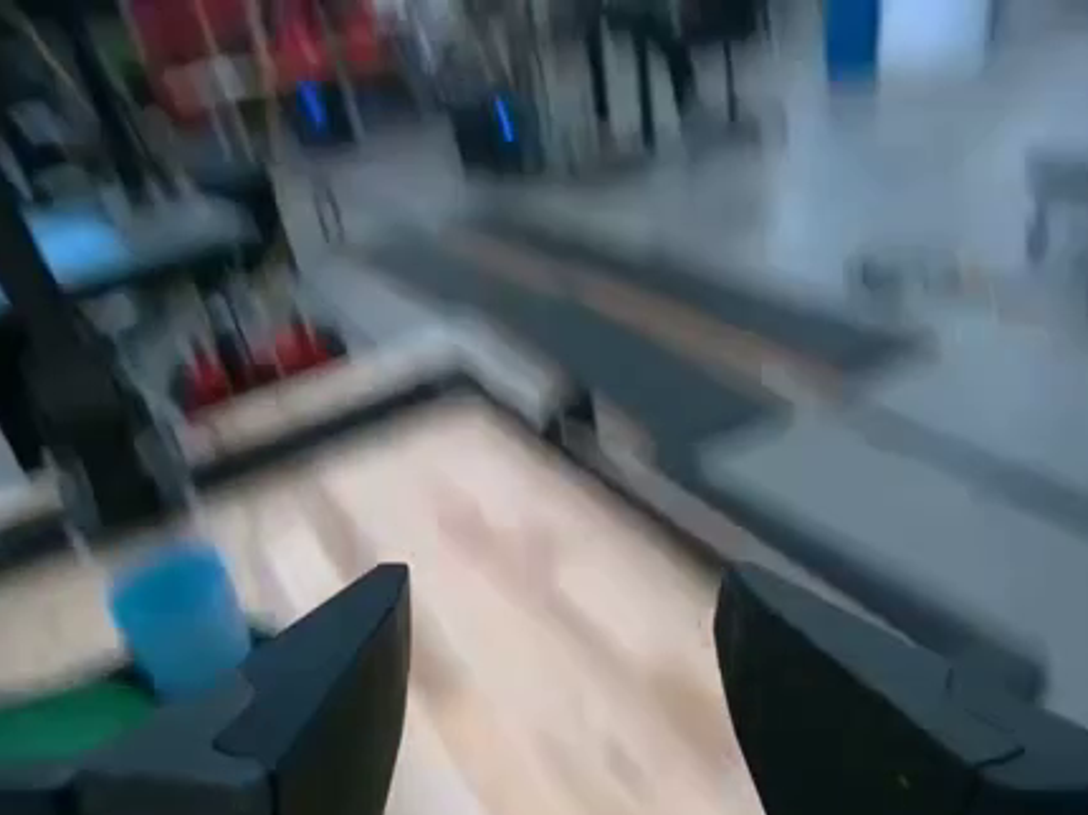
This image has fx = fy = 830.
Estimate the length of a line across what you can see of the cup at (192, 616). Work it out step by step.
Actual size ≈ 6.8 cm
Edges: (131, 647), (235, 595)
Size in pixels = sqrt((235 - 131)^2 + (647 - 595)^2) = 116 px
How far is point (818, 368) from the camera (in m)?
2.497
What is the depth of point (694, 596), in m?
0.582
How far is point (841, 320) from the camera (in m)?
2.762
